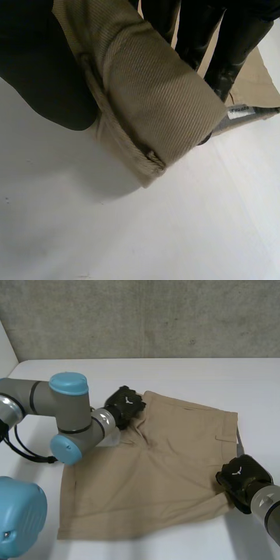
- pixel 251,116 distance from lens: 291 mm.
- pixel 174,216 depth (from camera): 169 mm.
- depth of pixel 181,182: 183 mm.
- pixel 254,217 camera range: 232 mm.
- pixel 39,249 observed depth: 112 mm.
